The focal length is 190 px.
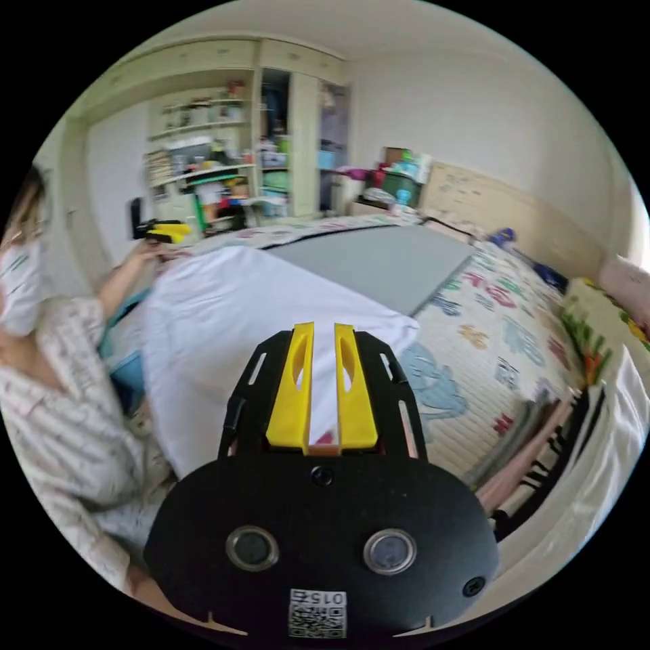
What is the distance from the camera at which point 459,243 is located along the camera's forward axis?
1318 mm

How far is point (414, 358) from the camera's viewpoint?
16.21 inches

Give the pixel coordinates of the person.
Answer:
(48,378)

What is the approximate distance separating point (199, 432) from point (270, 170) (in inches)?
152.33

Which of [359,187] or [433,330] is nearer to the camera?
[433,330]

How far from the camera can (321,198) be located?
141.70 inches

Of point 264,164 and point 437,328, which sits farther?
point 264,164

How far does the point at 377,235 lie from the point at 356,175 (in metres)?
2.453

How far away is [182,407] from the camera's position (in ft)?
0.908

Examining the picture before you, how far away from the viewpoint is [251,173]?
94.99 inches

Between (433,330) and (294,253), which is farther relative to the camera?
(294,253)

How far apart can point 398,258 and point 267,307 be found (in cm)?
64.5

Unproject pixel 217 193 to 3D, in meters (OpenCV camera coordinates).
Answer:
(-1.885, -2.395, 2.550)

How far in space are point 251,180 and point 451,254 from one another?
3257 mm

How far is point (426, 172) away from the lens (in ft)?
6.953

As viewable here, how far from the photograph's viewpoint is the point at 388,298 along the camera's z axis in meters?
0.560

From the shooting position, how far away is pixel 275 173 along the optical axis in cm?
266.4

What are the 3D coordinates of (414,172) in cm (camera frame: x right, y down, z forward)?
(135.3, -236.2, 208.9)
